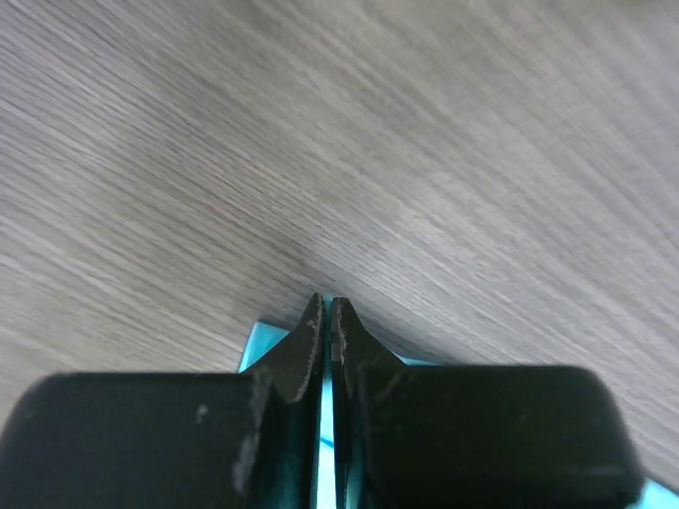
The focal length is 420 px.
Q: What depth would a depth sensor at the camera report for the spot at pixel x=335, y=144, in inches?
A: 6.5
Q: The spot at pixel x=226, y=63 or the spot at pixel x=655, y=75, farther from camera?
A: spot at pixel x=655, y=75
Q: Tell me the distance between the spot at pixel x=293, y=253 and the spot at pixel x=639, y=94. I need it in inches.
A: 6.8
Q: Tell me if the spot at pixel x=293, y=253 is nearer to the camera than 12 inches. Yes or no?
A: Yes.
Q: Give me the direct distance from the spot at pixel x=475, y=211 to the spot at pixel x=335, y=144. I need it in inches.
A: 2.7
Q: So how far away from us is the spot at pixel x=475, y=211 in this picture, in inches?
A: 7.3
